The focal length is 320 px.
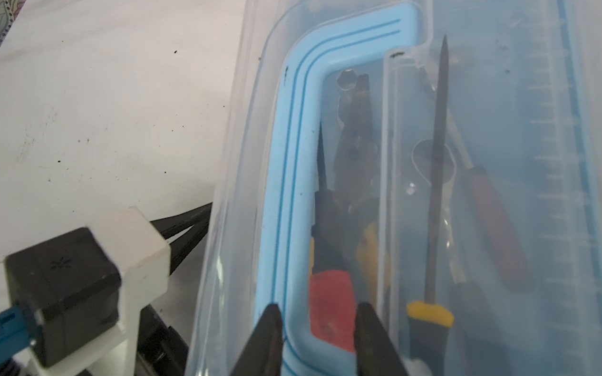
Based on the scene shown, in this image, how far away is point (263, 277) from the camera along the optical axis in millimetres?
114

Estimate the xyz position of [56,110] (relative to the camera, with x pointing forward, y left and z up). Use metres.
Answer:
(0.372, 0.281, 0.085)

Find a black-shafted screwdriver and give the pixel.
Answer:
(433,194)

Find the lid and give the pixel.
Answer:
(488,21)

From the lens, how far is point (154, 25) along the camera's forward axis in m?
0.342

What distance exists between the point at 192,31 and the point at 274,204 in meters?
0.275

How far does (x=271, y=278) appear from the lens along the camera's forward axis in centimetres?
11.3

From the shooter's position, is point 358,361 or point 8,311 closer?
point 358,361

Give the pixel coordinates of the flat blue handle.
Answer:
[296,169]

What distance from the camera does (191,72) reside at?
1.014ft

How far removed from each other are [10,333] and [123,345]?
0.129 ft

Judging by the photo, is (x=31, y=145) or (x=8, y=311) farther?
(x=31, y=145)

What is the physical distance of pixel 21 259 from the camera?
0.405 feet

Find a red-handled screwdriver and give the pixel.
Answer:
(495, 228)

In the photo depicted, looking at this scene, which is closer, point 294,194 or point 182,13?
point 294,194

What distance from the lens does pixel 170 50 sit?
1.066ft

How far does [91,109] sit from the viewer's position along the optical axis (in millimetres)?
351

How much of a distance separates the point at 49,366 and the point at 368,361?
4.86 inches

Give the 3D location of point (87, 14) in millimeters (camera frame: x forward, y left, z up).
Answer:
(389, 268, 205)

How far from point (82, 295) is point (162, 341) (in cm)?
9.0

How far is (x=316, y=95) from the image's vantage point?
124 mm
